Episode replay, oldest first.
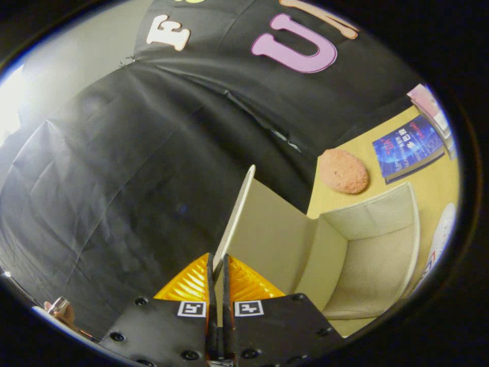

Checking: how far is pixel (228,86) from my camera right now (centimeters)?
73.5 cm
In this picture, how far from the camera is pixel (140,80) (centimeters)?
64.2 cm
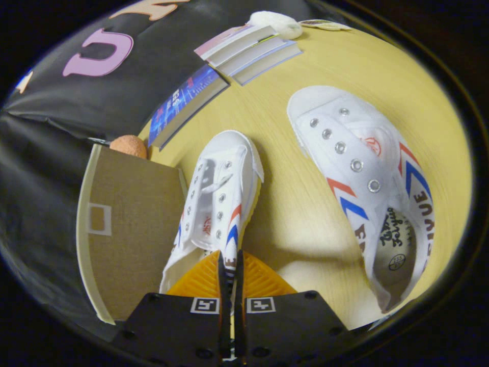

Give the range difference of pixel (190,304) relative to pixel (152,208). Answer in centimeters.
-14.3 cm
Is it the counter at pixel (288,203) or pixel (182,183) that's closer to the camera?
the counter at pixel (288,203)
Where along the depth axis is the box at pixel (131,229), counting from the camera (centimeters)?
15.2 cm
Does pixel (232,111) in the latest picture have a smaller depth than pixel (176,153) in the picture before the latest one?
yes
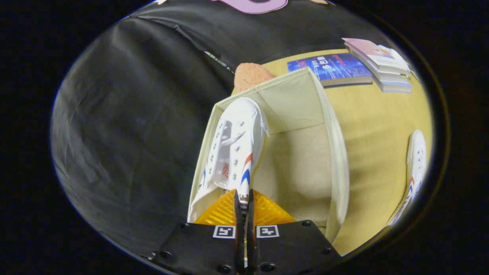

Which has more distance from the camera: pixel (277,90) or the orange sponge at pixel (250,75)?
the orange sponge at pixel (250,75)
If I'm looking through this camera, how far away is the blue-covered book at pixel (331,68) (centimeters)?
27.1 cm
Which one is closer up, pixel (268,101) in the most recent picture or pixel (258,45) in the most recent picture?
pixel (268,101) in the most recent picture
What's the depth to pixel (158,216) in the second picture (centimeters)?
19.8 cm
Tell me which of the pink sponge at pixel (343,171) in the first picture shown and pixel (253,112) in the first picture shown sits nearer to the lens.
the pink sponge at pixel (343,171) in the first picture shown
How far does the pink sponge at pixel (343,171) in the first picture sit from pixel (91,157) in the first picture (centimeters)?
91.5 cm
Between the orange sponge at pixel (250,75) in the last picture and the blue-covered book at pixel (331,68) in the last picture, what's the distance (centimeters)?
26.4 cm
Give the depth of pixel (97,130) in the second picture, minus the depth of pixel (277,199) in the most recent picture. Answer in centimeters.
33.4 cm
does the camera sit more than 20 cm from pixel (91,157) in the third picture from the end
yes
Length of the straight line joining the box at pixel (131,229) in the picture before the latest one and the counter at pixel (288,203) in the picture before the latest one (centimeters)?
18.2 cm
